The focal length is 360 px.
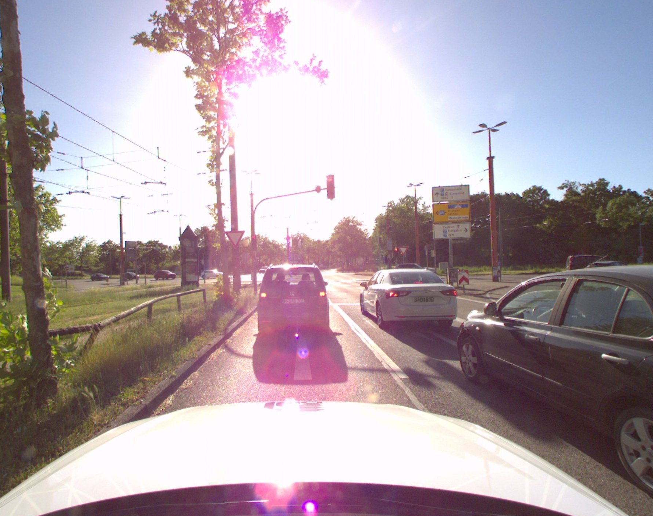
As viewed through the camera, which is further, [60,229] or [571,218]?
[571,218]

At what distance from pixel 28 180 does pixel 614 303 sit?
17.6 feet

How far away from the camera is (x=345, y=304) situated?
14768 mm

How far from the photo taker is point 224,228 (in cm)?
1235

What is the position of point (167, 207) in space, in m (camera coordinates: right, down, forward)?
(-9.95, -3.08, 21.26)

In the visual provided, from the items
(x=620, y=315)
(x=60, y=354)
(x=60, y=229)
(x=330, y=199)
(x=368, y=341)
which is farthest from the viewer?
(x=60, y=229)

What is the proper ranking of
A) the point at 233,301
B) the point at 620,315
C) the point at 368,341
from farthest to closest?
the point at 233,301
the point at 368,341
the point at 620,315

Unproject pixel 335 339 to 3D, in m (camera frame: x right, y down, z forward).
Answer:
(0.14, 1.69, 7.51)

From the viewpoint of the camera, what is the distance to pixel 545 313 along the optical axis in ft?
13.0

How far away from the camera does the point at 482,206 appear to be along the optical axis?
220 feet

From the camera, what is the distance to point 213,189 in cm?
1239

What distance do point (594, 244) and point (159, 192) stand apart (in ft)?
226

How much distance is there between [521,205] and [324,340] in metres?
65.3

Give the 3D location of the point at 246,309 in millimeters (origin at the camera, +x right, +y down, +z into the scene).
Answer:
(-2744, 1708, 11668)

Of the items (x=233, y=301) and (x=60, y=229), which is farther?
(x=60, y=229)

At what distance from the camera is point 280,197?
17812 millimetres

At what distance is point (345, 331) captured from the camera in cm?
845

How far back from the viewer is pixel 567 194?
2657 inches

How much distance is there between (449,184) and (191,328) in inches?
792

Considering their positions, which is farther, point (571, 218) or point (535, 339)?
point (571, 218)

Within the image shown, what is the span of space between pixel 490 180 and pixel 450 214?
10.2m

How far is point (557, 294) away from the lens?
363cm

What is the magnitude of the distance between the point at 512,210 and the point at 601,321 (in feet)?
224
